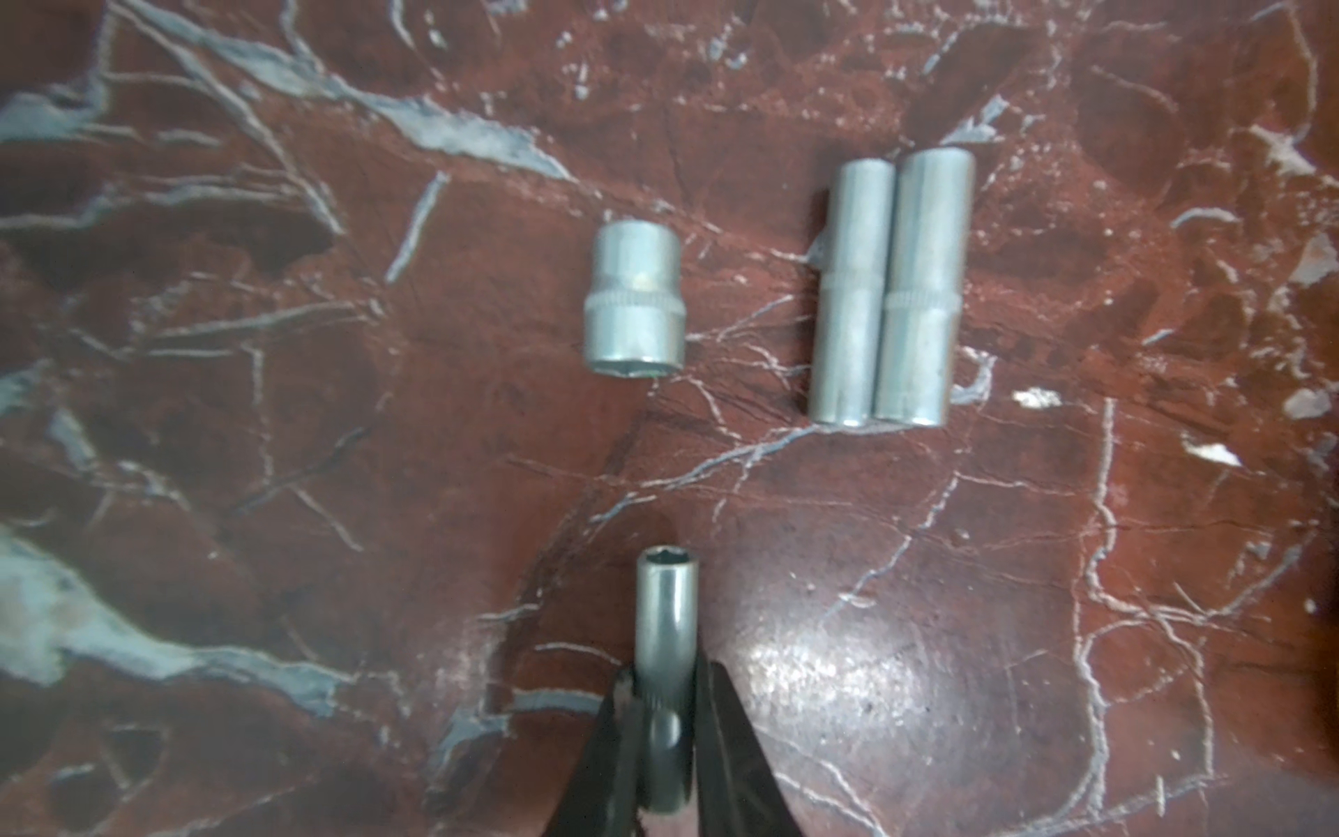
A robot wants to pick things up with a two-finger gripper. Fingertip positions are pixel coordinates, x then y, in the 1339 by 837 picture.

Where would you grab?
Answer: [[761, 285], [980, 316]]

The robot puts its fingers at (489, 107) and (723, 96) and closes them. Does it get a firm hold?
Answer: No

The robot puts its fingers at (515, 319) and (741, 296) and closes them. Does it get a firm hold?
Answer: Yes

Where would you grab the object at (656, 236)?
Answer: [[525, 301], [738, 308]]

